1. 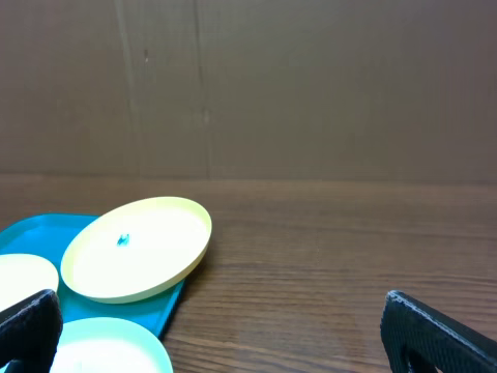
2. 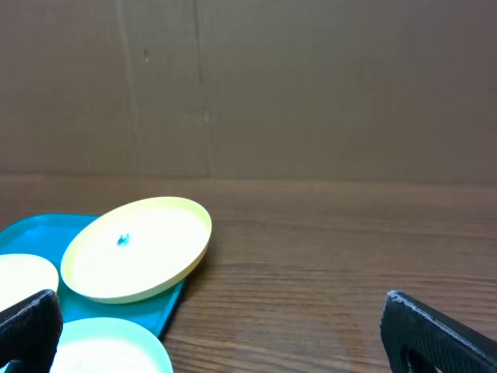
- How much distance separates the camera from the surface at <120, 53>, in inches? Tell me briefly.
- 23.2 inches, roughly.
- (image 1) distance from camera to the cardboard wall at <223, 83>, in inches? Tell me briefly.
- 23.2 inches.
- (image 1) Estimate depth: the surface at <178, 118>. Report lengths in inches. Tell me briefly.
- Looks like 24.7 inches.
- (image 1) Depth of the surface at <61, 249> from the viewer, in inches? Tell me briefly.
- It's about 17.4 inches away.
